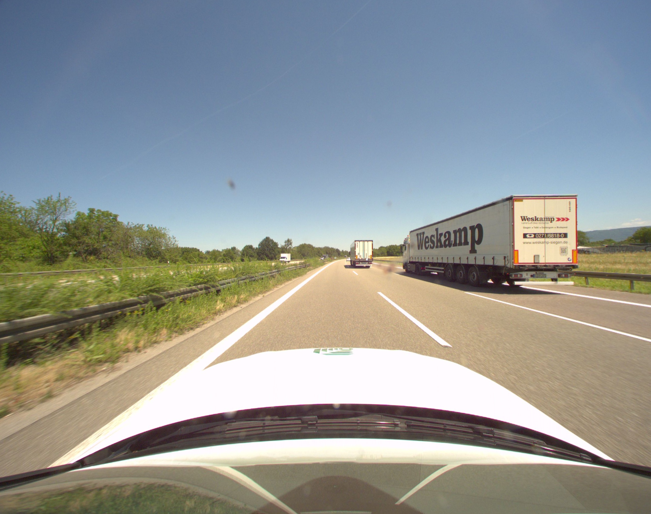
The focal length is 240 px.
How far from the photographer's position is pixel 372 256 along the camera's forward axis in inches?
1325

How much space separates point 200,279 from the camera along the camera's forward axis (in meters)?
7.65

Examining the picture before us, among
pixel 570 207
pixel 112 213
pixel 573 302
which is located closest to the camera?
pixel 573 302

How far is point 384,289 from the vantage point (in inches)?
458

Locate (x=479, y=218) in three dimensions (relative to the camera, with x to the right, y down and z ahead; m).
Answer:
(7.43, -1.83, 12.15)

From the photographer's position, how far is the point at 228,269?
991cm

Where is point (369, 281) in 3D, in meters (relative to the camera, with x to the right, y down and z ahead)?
(2.50, 1.61, 15.57)

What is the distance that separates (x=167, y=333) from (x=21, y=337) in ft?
6.29

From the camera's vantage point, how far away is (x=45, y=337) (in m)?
3.56

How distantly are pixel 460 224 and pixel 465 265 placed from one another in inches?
92.2

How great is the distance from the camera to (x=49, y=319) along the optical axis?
3.67 m

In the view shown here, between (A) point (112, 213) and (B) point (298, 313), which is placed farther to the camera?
(A) point (112, 213)

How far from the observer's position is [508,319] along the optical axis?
5.81 metres

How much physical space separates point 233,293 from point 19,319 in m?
4.97

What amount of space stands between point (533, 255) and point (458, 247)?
5396mm

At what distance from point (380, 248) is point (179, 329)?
99.2ft

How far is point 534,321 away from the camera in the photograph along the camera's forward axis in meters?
5.63

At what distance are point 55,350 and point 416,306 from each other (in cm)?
779

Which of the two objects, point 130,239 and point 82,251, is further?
point 130,239

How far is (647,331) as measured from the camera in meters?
4.81

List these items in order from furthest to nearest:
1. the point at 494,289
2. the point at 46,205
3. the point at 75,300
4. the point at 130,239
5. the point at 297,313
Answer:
the point at 130,239 → the point at 46,205 → the point at 494,289 → the point at 297,313 → the point at 75,300

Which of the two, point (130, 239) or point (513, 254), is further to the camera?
point (130, 239)

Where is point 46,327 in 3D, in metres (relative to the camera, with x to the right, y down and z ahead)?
(-4.27, 1.07, 3.67)
